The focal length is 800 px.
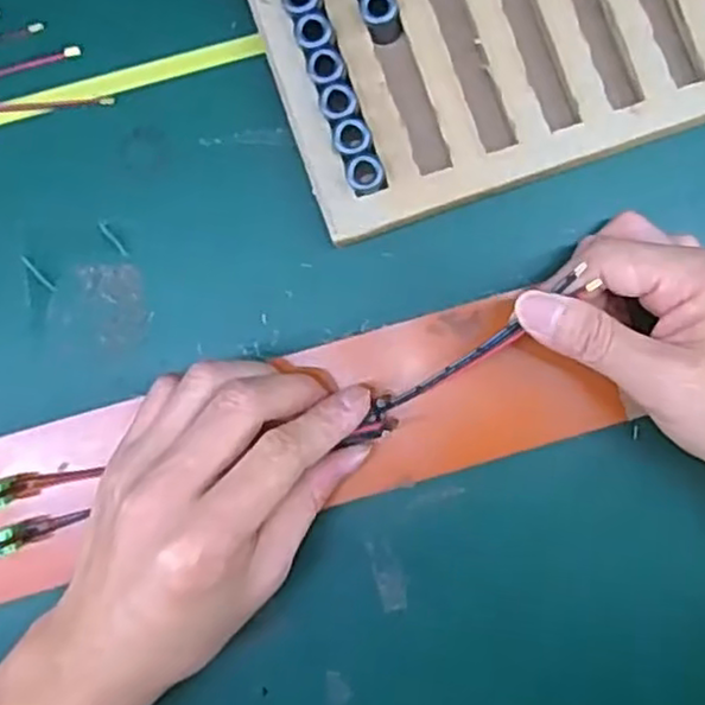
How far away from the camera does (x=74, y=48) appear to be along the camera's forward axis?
402 mm

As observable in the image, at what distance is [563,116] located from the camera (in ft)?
1.165

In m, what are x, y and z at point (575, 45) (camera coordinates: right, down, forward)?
(0.103, -0.143, 0.350)

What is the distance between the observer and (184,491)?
0.322 m

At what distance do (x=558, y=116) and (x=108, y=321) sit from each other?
0.235 m

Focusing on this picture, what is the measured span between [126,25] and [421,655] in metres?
0.336

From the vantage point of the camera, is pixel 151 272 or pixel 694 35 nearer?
pixel 694 35

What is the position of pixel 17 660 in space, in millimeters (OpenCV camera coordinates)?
(-134, 123, 367)

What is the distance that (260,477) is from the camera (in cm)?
31.9

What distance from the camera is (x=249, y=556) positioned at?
34.2 centimetres

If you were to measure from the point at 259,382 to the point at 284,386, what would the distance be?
0.013 meters

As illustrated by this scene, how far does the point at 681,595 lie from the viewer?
0.369m

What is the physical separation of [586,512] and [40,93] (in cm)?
33.3

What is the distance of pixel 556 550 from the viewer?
0.379m

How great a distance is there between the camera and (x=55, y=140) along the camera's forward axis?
0.401 meters

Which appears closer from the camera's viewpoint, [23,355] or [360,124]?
[360,124]

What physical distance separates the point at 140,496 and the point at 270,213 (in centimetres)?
14.4

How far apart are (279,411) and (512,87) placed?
17.8 centimetres

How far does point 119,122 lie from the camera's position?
39.9 cm

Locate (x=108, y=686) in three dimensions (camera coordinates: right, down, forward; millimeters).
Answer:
(-91, 126, 342)

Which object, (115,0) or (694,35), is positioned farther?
(115,0)
